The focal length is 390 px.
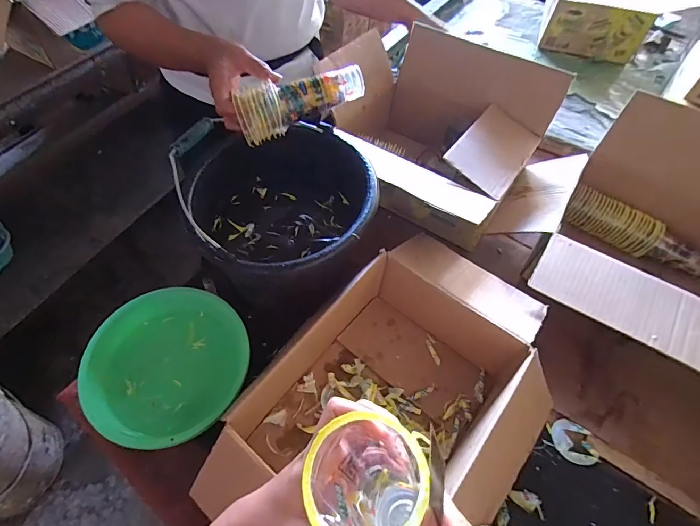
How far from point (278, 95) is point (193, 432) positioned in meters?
0.45

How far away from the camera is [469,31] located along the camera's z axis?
4.069ft

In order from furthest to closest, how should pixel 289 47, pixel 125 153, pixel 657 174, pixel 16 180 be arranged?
pixel 125 153
pixel 16 180
pixel 657 174
pixel 289 47

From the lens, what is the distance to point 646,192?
0.79 meters

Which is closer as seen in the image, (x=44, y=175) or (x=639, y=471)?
(x=639, y=471)

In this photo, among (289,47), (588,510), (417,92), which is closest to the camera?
(588,510)

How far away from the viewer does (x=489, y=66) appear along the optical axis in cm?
83.5

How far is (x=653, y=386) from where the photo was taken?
0.65 meters

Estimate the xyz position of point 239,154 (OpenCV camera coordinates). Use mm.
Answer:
(-185, -179, 634)

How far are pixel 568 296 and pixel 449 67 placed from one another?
0.54 meters

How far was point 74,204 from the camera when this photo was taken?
123.2 cm

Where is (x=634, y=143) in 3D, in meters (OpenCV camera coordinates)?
(0.506, -0.215, 0.769)

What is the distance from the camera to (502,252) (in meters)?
0.80

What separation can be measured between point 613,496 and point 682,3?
130.7 cm

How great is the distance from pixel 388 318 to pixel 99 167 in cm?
116.1

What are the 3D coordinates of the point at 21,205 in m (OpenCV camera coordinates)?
(-1.019, -0.179, 1.118)

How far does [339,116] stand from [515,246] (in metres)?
0.43

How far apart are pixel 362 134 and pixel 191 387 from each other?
0.60 m

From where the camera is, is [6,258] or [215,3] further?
[6,258]

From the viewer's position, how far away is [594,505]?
0.57m

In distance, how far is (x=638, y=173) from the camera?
30.75 inches

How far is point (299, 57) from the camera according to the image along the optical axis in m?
0.76

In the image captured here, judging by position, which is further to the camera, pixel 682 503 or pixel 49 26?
pixel 49 26
